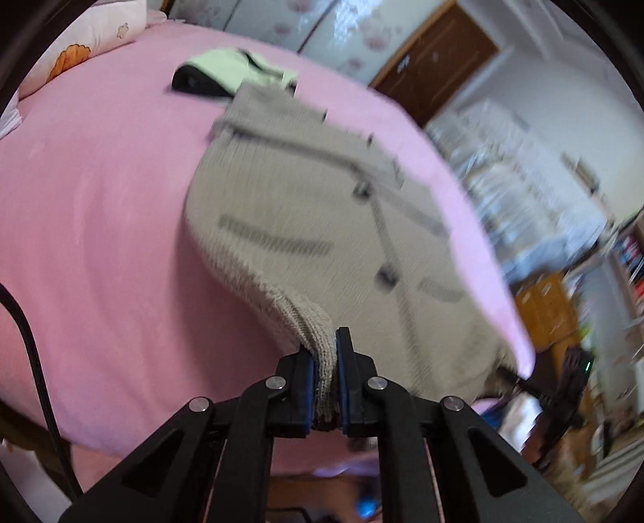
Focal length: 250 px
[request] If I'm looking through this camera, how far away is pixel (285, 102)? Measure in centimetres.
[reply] Somewhere near 39.9 centimetres.
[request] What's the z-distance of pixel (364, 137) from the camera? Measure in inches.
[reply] The depth is 21.5 inches.
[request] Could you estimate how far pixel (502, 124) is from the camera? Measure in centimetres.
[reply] About 127.7 centimetres.
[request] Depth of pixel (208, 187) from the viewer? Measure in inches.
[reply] Somewhere near 9.1 inches.
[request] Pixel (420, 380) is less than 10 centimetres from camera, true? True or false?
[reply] false
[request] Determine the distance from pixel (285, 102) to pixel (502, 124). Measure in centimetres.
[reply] They're about 191.0 centimetres apart.
